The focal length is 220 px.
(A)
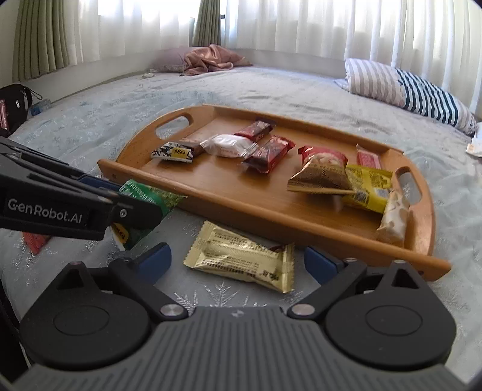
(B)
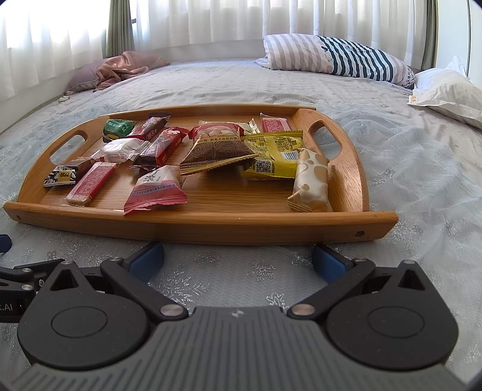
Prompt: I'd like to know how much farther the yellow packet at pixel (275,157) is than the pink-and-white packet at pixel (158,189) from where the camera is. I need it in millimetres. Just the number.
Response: 41

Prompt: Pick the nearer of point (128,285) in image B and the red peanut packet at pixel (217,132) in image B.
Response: point (128,285) in image B

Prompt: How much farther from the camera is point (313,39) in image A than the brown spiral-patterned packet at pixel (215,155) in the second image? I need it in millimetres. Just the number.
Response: 1103

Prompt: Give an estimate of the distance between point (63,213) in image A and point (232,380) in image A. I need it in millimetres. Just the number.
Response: 79

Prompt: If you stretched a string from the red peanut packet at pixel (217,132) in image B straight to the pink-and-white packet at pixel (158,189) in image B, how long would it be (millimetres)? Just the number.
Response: 71

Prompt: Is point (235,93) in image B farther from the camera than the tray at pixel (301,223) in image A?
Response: yep

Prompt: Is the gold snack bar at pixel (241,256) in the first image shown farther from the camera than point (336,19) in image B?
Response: nope

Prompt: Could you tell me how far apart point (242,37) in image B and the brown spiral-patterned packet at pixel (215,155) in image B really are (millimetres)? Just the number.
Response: 1526

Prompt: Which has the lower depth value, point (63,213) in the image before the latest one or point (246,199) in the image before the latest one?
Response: point (63,213) in the image before the latest one

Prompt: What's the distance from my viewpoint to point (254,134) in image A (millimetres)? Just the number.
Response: 302

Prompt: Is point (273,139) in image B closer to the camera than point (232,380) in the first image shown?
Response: nope

